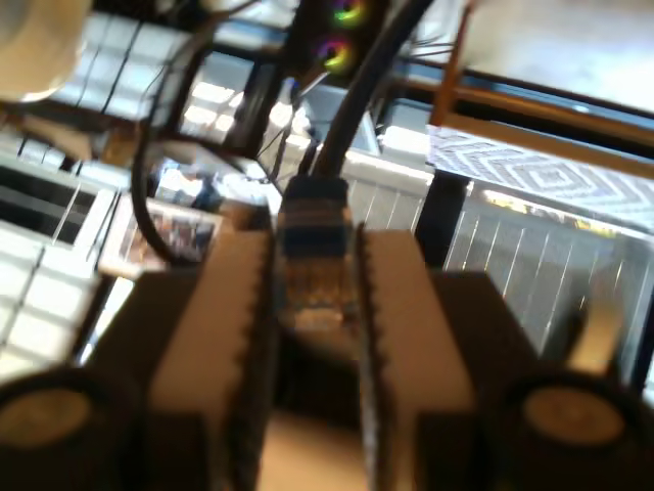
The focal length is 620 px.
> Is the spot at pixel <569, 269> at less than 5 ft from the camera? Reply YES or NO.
NO
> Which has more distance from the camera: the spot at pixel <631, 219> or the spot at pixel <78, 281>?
spot at pixel <78, 281>
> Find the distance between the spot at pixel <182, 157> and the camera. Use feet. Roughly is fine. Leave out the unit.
6
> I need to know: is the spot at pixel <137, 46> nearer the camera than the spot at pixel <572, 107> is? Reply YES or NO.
NO
